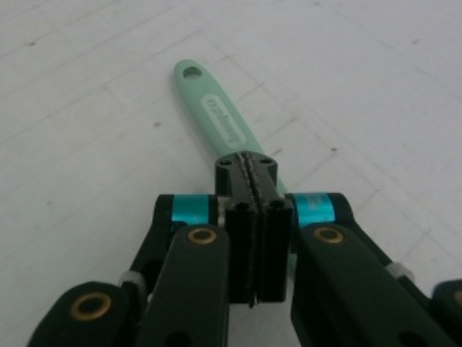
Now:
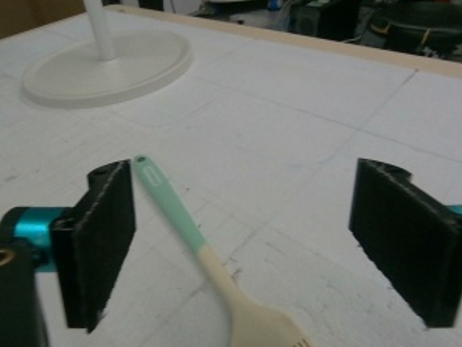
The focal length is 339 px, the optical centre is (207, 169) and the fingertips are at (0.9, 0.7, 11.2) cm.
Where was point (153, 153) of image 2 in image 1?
[255, 50]
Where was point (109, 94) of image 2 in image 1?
out of view
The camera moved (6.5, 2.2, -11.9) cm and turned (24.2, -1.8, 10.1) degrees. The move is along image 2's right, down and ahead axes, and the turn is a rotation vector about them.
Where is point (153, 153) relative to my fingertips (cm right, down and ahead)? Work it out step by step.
Same point in image 1: (255, 50)
Lens distortion: small
Without the rotation = (255, 50) rotated by (-24.2, 1.8, -10.1) degrees = (255, 190)
Shift in x = 255 − 153 = 102 px
Pixels from centre = 255 − 207 = 48 px
Depth = (focal length × move right − pixels from centre × move ahead) / shift = (339 × 6.5 − 48 × (-11.9)) / 102 = (2203.5 − (-571.2)) / 102 = 2774.7 / 102 = 27.2 cm
Right of the camera = (x − centre x) × depth / focal length = (153 − 207) × 27.2 / 339 = -4.3 cm
Down from the camera = (y − centre y) × depth / focal length = (153 − 169) × 27.2 / 339 = -1.3 cm
From the fingertips = (right, down, depth) − fingertips = (-4.3, -1.3, 27.2) − (0.9, 0.7, 11.2) = (-5.2, -2.0, 16.0) cm
Between the fingers? no
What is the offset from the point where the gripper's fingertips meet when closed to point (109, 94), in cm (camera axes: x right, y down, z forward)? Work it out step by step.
Same point in image 1: out of view, so can't triangulate
Depth ≈ 33.9 cm
Right of the camera = (x − centre x) × depth / focal length = (109 − 207) × 33.9 / 339 = -9.8 cm
Down from the camera = (y − centre y) × depth / focal length = (94 − 169) × 33.9 / 339 = -7.5 cm
From the fingertips = (right, down, depth) − fingertips = (-9.8, -7.5, 33.9) − (0.9, 0.7, 11.2) = (-10.7, -8.2, 22.7) cm
Between the fingers? no
